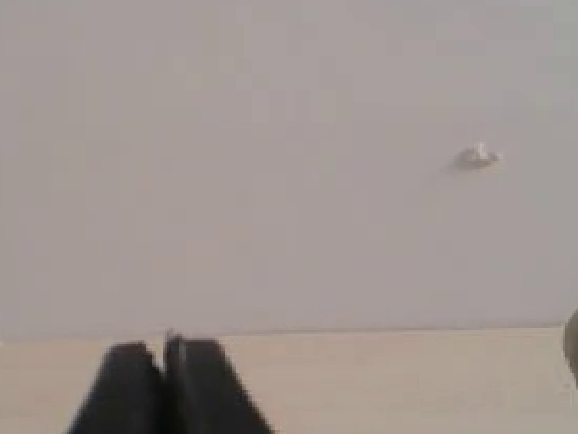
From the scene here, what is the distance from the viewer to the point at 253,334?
2.452 feet

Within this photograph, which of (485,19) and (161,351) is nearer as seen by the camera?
(485,19)

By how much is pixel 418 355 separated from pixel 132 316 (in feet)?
0.651

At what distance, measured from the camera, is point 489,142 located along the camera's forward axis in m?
0.692

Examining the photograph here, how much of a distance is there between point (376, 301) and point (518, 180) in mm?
127

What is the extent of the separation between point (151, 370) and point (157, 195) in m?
0.593

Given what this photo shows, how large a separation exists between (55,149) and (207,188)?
4.21 inches

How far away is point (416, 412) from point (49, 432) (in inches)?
8.82

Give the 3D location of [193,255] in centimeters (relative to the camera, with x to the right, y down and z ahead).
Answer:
(-6.7, 2.7, 71.7)

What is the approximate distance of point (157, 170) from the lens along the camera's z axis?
0.688 m

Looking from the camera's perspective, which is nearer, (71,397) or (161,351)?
(71,397)

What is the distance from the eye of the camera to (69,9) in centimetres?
63.7

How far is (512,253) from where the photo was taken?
728 mm

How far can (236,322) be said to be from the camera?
2.434 feet

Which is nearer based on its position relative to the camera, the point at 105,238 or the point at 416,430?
the point at 416,430

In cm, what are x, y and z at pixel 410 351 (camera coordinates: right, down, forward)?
(8.0, 9.0, 72.1)

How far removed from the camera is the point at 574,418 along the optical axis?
0.644 m

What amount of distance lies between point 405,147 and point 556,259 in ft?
0.432

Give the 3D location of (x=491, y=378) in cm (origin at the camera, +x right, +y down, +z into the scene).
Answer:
(12.6, 10.1, 68.7)

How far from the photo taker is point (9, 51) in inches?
25.43

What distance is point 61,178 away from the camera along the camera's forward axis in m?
0.687
